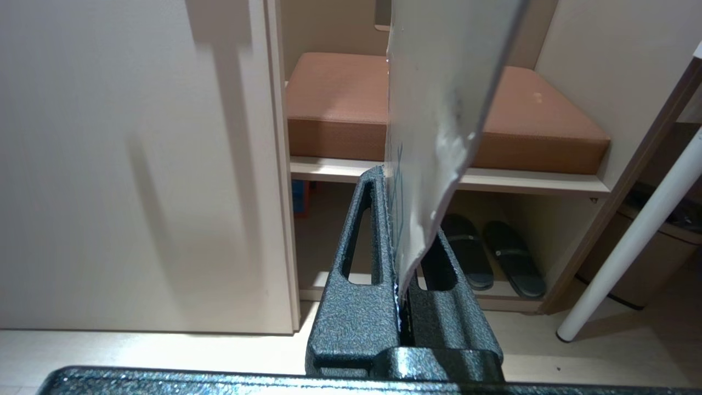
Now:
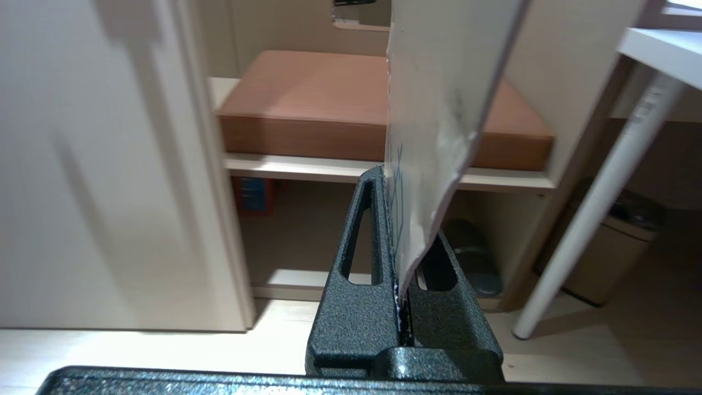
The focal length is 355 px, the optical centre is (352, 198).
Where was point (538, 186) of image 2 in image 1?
[590, 189]
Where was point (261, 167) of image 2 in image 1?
[319, 170]
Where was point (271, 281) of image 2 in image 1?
[316, 283]
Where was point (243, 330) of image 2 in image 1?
[291, 333]
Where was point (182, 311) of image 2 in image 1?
[232, 314]
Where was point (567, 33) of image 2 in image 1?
[626, 37]
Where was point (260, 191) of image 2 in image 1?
[299, 193]
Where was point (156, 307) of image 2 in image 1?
[207, 310]
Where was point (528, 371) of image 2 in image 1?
[571, 373]
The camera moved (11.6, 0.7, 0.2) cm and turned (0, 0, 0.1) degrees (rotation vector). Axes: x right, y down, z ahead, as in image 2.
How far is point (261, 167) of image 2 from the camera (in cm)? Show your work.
In image 1: (319, 170)
Lens distortion: small
Without the rotation = (319, 170) rotated by (0, 0, -0.1) degrees = (319, 170)
Parallax in x = 319 - 261 = 58 px
Pixels from centre = 319 - 352 = -33 px
Depth = (focal length * move right - pixels from centre * move ahead) / parallax = (355 * 11.6 - (-33) * 0.2) / 58 = (4118 - (-6.6)) / 58 = 4124.6 / 58 = 71.1 cm
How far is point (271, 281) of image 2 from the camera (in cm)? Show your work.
In image 1: (316, 283)
Lens distortion: small
Without the rotation = (316, 283) rotated by (0, 0, -0.1) degrees = (316, 283)
Parallax in x = 316 - 271 = 45 px
Pixels from centre = 316 - 352 = -36 px
Depth = (focal length * move right - pixels from centre * move ahead) / parallax = (355 * 11.6 - (-36) * 0.2) / 45 = (4118 - (-7.2)) / 45 = 4125.2 / 45 = 91.7 cm
